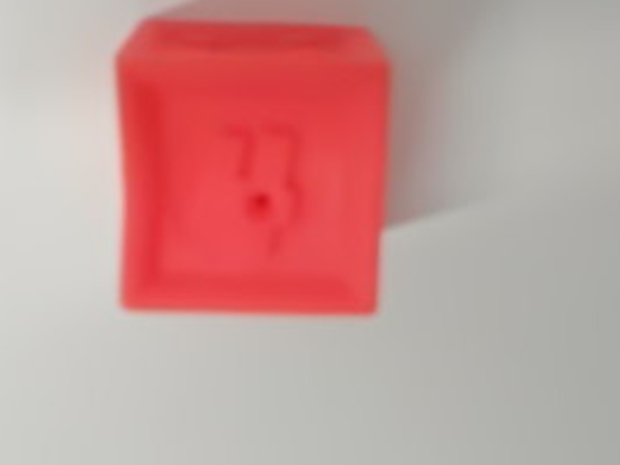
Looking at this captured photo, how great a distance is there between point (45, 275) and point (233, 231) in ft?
0.239

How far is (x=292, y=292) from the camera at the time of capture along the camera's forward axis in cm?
24.4

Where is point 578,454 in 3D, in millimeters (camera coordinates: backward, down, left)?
(-314, 58, -70)

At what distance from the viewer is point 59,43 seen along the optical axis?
10.88 inches

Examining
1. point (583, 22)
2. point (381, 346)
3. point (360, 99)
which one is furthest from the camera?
point (381, 346)

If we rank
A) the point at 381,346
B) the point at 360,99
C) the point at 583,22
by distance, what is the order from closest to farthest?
the point at 360,99 → the point at 583,22 → the point at 381,346

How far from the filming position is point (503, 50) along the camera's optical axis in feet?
0.923

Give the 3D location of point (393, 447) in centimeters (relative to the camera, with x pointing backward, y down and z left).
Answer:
(-31.1, 5.6, -2.2)

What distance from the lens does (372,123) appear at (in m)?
0.236

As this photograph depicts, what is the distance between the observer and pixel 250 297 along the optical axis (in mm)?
243

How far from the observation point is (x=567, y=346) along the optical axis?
0.999 ft

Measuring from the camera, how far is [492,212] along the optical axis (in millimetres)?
293

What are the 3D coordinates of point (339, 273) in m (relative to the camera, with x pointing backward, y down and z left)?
(-0.244, 0.008, -0.006)

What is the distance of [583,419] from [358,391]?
59 millimetres

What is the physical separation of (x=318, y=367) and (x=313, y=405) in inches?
0.42

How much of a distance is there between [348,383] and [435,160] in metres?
0.062

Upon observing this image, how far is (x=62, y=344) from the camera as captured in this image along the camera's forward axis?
0.980 ft

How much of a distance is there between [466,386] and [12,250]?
12.0 centimetres

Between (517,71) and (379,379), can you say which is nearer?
(517,71)

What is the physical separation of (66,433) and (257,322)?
0.058 metres

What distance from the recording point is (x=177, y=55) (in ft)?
0.788

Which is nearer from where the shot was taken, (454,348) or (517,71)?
(517,71)

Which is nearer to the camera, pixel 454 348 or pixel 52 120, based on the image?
pixel 52 120
